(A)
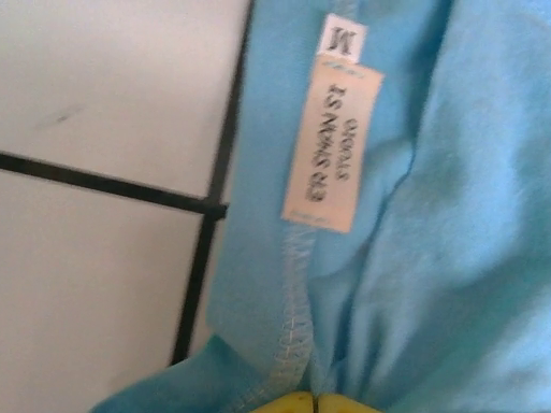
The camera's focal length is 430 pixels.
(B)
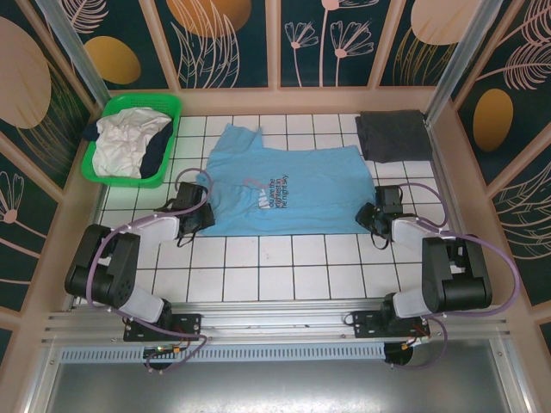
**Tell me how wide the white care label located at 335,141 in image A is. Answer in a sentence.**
The physical width of the white care label located at 335,141 in image A comes out to 0.6 inches.

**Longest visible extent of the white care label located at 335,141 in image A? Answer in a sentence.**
The span of the white care label located at 335,141 in image A along its longest direction is 1.6 inches.

